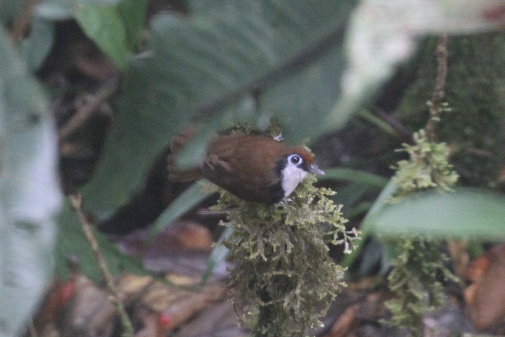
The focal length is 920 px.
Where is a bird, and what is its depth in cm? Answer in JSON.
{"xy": [248, 166], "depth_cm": 74.8}
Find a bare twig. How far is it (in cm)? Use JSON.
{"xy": [437, 89], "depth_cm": 84.3}
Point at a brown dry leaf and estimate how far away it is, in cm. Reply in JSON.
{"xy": [181, 300], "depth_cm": 109.5}
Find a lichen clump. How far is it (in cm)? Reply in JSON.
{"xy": [424, 167], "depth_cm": 85.8}
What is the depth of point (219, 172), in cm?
74.5
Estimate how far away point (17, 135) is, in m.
0.469
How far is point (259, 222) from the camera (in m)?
0.761
